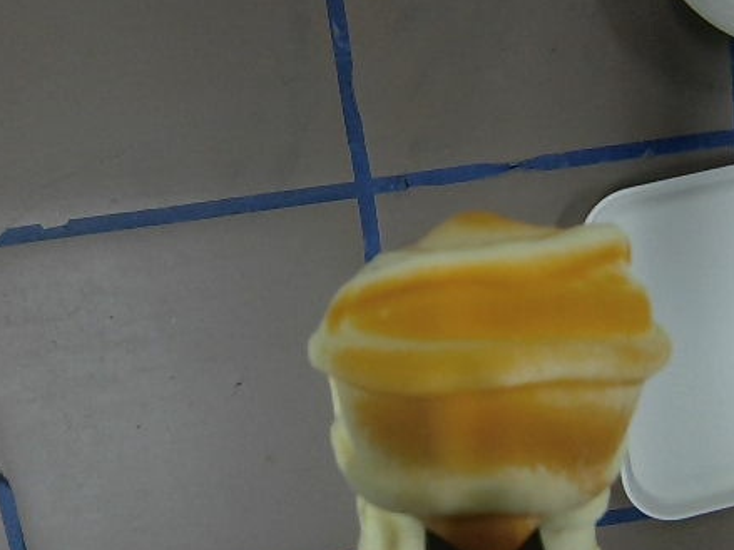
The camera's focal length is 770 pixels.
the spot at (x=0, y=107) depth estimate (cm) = 46
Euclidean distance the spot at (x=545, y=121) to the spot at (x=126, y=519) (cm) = 36
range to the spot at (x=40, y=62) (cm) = 45
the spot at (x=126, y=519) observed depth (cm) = 50
